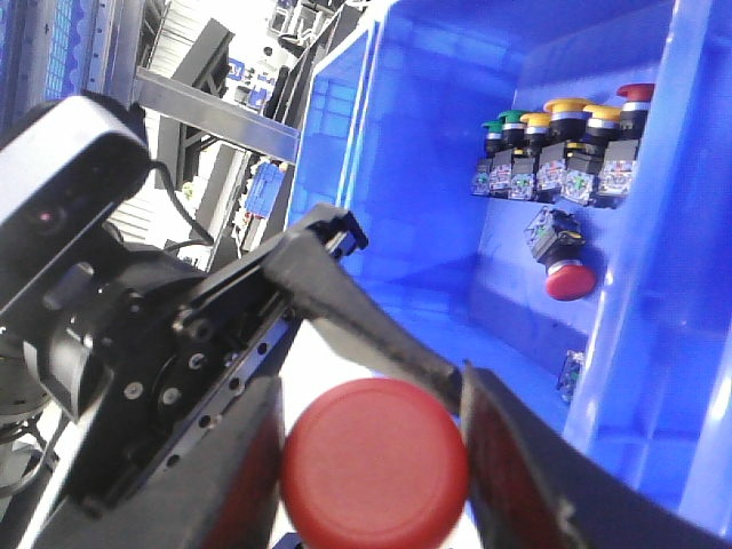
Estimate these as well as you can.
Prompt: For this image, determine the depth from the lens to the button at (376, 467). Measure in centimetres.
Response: About 10.9cm.

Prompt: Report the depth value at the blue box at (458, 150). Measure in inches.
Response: 23.9in, roughly.

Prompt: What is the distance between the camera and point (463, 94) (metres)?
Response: The camera is 0.596m from point (463, 94).

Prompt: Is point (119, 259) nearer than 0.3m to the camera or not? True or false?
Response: true

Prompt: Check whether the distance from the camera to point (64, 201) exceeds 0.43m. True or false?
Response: false

